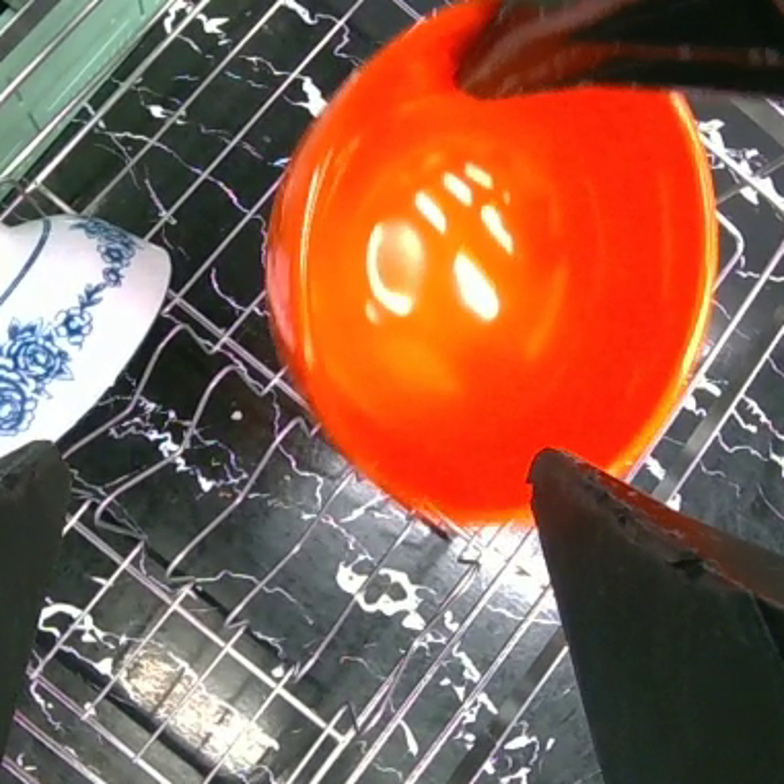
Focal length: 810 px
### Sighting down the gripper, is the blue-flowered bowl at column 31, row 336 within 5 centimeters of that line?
No.

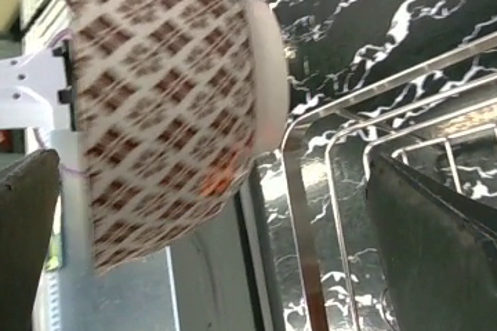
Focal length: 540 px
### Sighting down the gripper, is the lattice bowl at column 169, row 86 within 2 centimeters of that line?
No.

